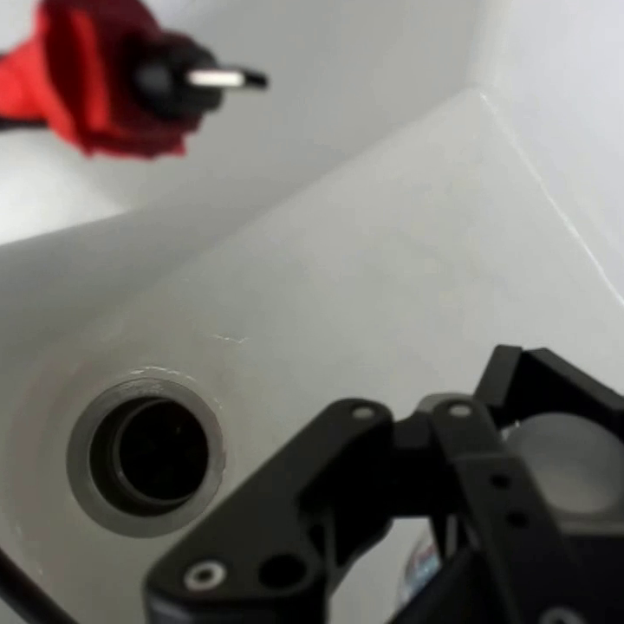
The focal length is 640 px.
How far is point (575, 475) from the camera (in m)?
0.110
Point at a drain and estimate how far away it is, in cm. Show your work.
Location: (144, 458)
Edge pixels: (145, 379), (145, 536)
Apparent size = 536 − 379 = 157 px
Real size ≈ 11.2 cm
Distance = focal length × real size ÷ apparent size = 640 × 11.2 ÷ 157 = 45.7 cm
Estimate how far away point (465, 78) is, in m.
0.475
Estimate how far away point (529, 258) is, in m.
0.472
